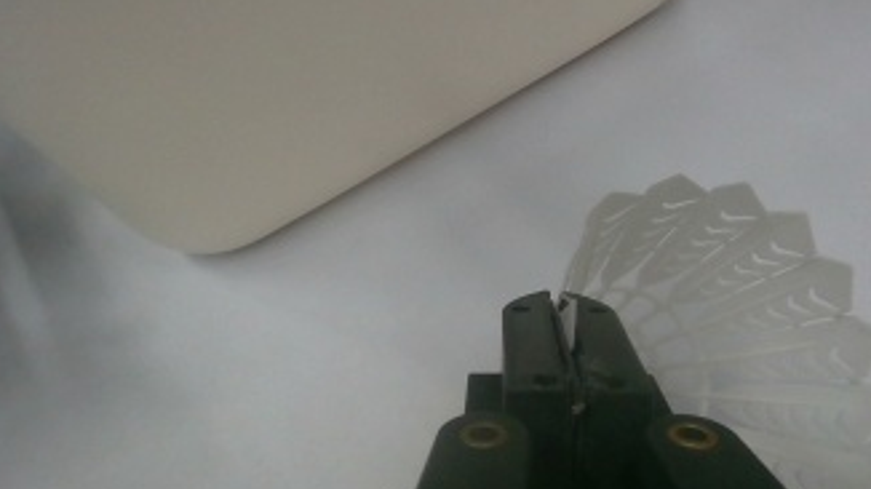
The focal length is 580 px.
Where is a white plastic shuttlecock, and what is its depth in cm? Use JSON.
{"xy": [722, 292], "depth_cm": 15.8}
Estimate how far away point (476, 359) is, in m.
0.183
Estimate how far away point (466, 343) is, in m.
0.186
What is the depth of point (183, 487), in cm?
17.1
